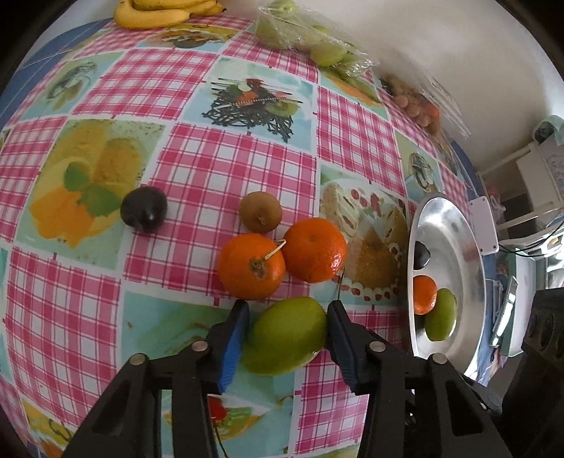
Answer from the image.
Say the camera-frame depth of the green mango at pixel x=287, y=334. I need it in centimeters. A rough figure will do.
10 cm.
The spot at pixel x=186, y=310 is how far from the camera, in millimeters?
114 mm.
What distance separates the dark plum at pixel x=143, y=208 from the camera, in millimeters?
97 mm.
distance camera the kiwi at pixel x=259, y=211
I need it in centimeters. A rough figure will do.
12 cm.
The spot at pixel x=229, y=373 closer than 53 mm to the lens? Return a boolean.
False
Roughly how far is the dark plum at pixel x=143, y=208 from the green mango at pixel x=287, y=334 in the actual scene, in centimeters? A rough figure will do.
10 cm.
